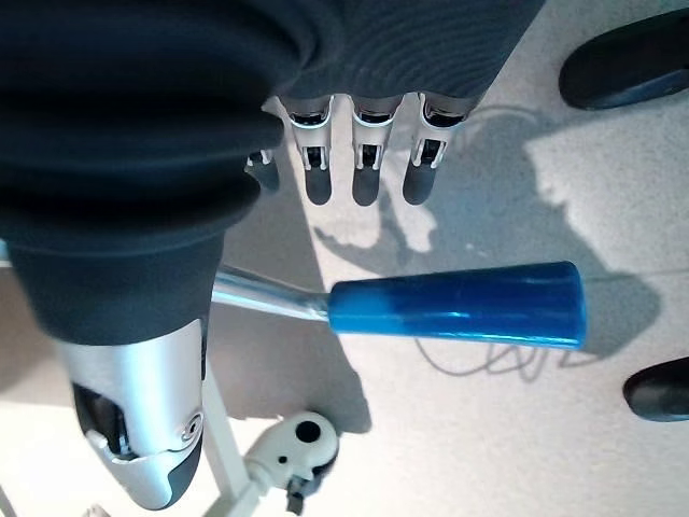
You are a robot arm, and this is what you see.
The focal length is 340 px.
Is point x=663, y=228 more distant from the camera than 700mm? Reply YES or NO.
NO

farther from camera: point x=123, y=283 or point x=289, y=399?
Point x=289, y=399

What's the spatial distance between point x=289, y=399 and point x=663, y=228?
576mm

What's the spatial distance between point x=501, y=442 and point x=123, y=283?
579mm

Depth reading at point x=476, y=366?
482mm

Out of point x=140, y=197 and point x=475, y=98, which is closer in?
Point x=140, y=197

